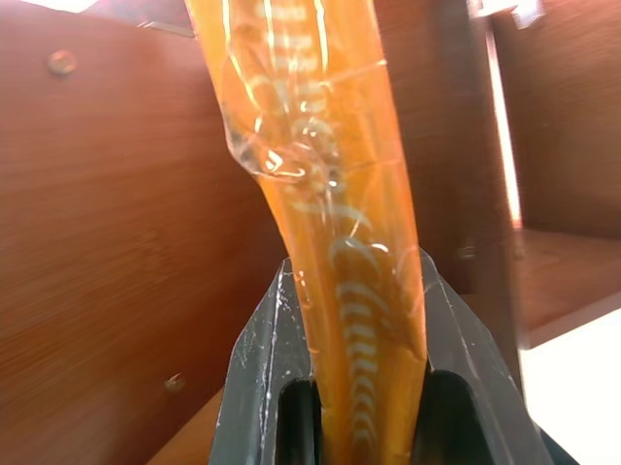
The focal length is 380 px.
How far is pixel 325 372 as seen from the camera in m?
0.060

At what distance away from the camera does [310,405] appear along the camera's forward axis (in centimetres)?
6.1

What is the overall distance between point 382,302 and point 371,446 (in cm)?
2.5

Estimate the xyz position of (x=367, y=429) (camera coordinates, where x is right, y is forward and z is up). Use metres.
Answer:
(0.009, 0.061, -0.032)

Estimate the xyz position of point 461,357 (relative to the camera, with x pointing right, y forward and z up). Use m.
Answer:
(0.024, 0.061, -0.020)

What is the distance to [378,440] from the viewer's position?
6.2cm

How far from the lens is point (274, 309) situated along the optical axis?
73mm

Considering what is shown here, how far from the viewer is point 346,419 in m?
0.061

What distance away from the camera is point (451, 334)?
65 millimetres

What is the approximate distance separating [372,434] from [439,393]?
0.013 m

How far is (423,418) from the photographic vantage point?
2.47 inches

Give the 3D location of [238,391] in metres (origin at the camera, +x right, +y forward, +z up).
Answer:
(-0.011, 0.060, -0.025)

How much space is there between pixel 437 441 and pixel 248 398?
1.24 inches

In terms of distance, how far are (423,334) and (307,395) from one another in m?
0.021

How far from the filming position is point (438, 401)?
0.199 ft

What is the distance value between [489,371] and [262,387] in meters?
0.036

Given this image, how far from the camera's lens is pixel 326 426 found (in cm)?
6.2
